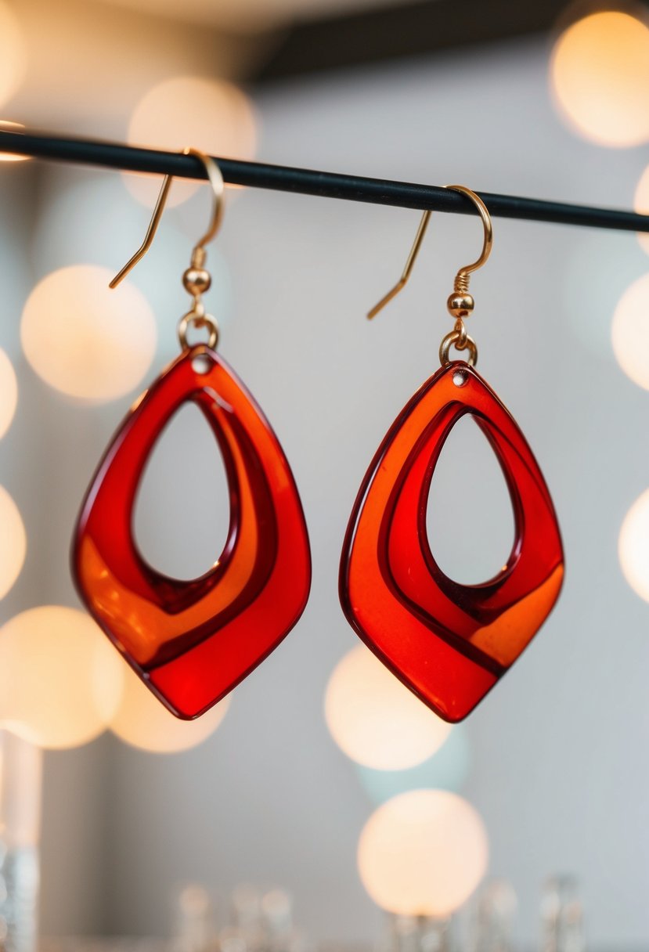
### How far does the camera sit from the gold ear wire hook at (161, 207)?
18.0 cm.

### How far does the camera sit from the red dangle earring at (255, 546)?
18.3 cm.

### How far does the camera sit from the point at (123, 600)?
17.5 cm.

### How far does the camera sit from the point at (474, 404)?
19.3 cm.

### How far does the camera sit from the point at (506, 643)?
19.5 cm.

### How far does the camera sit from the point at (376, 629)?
18.7 cm.

